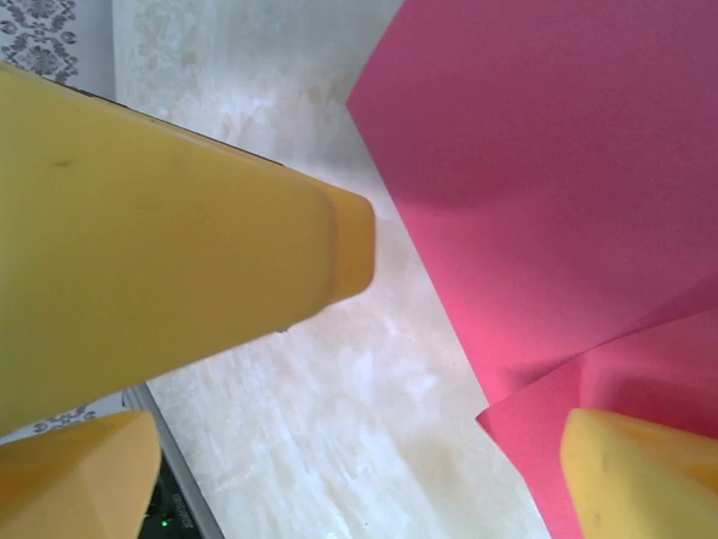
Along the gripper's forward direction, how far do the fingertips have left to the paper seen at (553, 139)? 3.4 cm
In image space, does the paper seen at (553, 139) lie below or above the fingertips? above
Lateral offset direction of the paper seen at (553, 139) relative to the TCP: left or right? right
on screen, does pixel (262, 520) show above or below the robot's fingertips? below
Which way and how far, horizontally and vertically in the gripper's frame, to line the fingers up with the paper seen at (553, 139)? right 4.1 cm / up 5.0 cm
